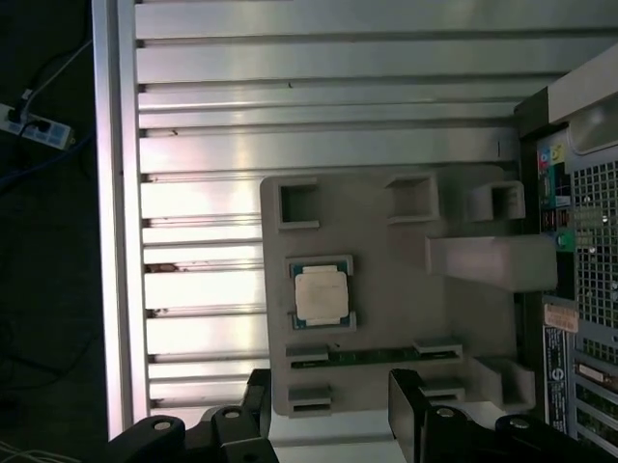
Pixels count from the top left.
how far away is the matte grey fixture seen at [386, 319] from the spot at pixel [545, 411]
156 millimeters.
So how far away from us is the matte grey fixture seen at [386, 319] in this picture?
333 millimeters.
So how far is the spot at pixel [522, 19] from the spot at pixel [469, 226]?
195 millimeters.
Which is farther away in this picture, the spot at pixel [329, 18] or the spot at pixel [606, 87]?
The spot at pixel [329, 18].
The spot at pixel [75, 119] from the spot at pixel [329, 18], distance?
1106 millimeters.
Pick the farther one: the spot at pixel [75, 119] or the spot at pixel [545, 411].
The spot at pixel [75, 119].
